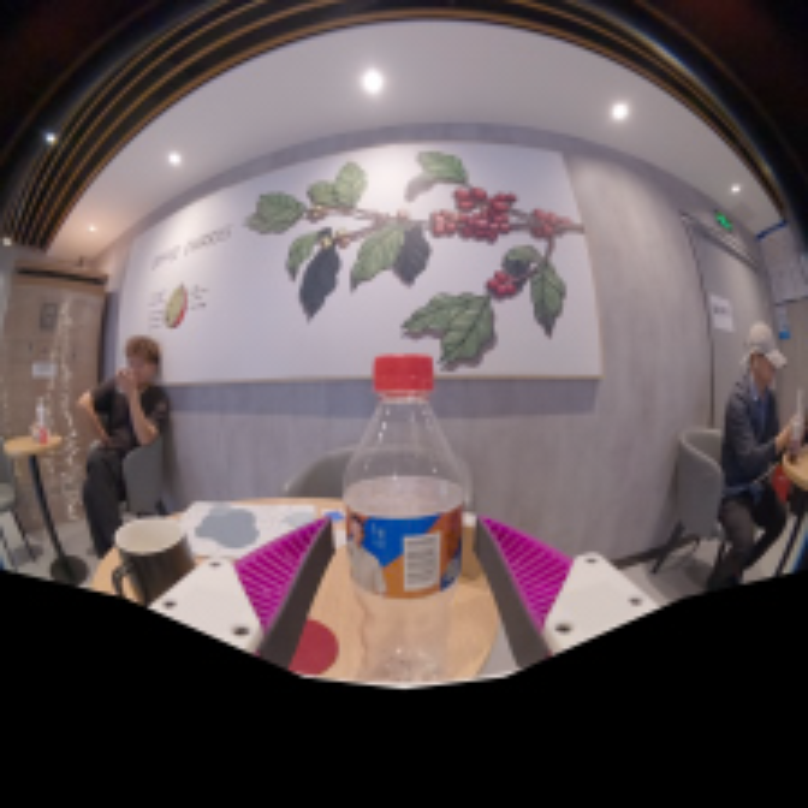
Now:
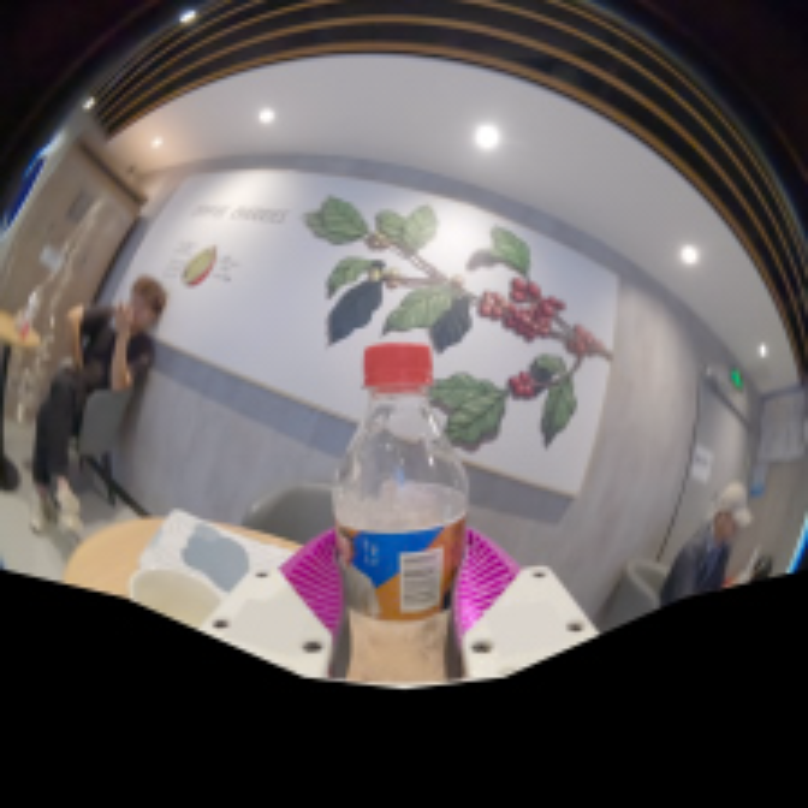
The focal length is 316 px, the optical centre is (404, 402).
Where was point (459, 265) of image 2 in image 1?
[399, 200]
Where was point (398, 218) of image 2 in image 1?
[328, 185]
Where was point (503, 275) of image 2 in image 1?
[443, 192]
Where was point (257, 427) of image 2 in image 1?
[278, 419]
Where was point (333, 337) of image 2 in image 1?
[310, 311]
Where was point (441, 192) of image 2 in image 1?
[358, 145]
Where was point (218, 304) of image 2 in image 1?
[204, 330]
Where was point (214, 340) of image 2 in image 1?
[213, 361]
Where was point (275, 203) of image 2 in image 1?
[218, 223]
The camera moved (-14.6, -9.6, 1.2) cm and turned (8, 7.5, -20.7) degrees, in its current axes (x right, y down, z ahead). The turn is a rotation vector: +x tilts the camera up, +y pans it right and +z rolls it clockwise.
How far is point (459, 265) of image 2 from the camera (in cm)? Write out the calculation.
Same point in image 1: (399, 200)
Lens distortion: too large to triangulate
Estimated depth ≈ 135.2 cm
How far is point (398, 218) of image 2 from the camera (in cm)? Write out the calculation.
Same point in image 1: (328, 185)
Lens distortion: too large to triangulate
Estimated depth ≈ 137.8 cm
